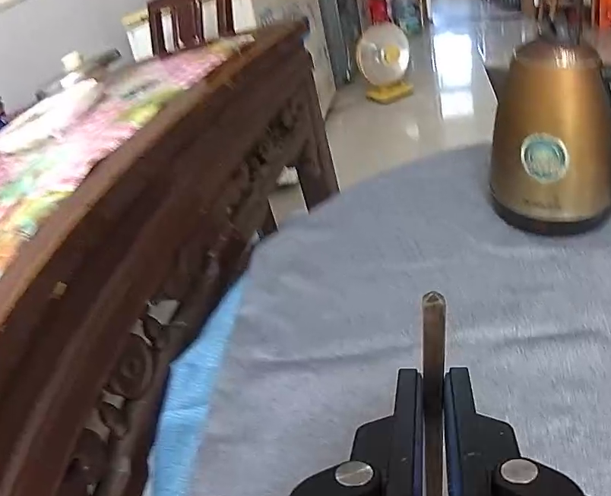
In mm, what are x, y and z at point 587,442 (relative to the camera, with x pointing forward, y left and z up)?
(276, -201, -146)

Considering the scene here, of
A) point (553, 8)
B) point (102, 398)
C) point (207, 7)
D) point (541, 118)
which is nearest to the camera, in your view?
point (102, 398)

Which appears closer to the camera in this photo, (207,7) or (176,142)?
(176,142)

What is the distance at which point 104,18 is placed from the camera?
1605 millimetres

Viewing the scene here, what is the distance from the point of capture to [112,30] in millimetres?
1666

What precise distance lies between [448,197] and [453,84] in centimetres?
229.5

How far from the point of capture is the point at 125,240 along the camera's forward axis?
0.388 metres

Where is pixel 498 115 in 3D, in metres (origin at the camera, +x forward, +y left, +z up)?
(0.459, -0.203, 0.146)

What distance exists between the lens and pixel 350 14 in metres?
2.918

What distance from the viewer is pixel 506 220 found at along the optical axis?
50.0 cm

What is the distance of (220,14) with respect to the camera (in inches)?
45.75

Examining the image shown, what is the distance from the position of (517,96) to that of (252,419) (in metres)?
0.401

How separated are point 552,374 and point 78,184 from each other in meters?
0.441

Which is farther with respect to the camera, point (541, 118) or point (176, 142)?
point (176, 142)

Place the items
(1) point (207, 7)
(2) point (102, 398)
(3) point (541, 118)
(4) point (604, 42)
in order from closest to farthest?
(2) point (102, 398) < (3) point (541, 118) < (1) point (207, 7) < (4) point (604, 42)

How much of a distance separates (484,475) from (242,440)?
32.9 cm

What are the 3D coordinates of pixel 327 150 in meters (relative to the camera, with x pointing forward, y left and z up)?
(0.980, -0.043, 0.206)

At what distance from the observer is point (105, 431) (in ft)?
1.148

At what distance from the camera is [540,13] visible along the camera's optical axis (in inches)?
137.19

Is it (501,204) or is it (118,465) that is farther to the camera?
(501,204)

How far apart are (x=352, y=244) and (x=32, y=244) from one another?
1.148 ft

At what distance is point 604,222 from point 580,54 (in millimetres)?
199

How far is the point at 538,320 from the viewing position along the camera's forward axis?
38.0 cm
